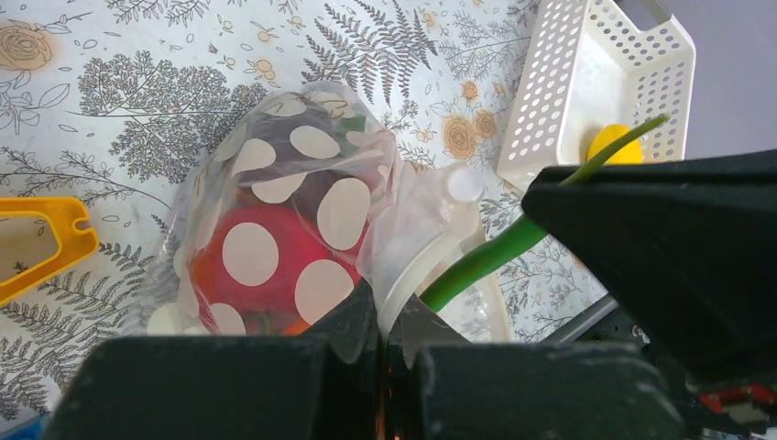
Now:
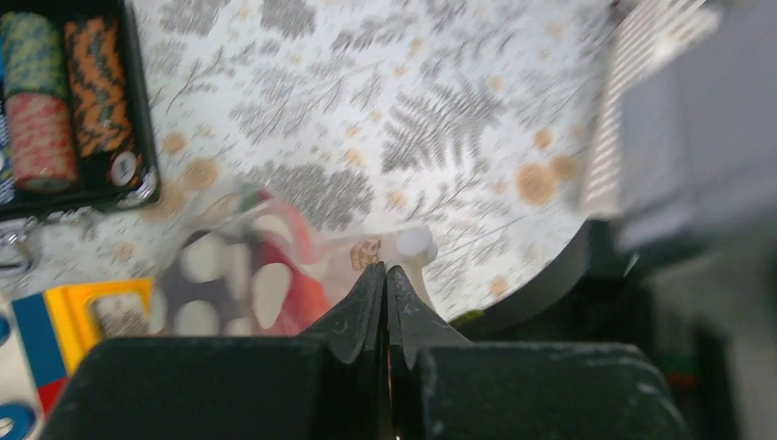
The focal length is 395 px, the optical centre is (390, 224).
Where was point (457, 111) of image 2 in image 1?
[388, 42]
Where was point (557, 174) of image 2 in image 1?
[479, 131]
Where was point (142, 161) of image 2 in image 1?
out of view
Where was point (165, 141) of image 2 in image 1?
out of view
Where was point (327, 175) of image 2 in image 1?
[229, 87]
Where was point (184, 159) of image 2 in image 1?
out of view
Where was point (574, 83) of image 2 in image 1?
[501, 40]
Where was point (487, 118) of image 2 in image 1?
[418, 58]
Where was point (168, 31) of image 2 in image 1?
out of view
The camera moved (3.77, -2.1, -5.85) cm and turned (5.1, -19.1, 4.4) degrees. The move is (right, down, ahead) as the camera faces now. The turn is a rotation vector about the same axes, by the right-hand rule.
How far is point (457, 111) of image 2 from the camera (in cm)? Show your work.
In image 1: (388, 42)
Lens distortion: small
Corrected for the turn = (388, 42) rotated by (-5.1, 19.1, -4.4) degrees = (509, 71)
Shift in x = 509 - 457 = 52 px
Pixels from centre = 509 - 390 = 119 px
Depth = (focal length * move right - pixels from centre * move ahead) / shift = (395 * 3.77 - 119 * (-5.85)) / 52 = (1489.15 - (-696.15)) / 52 = 2185.3 / 52 = 42.0 cm
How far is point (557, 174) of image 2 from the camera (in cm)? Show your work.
In image 1: (479, 131)
Lens distortion: small
Corrected for the turn = (479, 131) rotated by (-5.1, 19.1, -4.4) degrees = (624, 144)
Shift in x = 624 - 557 = 67 px
Pixels from centre = 624 - 390 = 234 px
Depth = (focal length * move right - pixels from centre * move ahead) / shift = (395 * 3.77 - 234 * (-5.85)) / 67 = (1489.15 - (-1368.9)) / 67 = 2858.05 / 67 = 42.7 cm
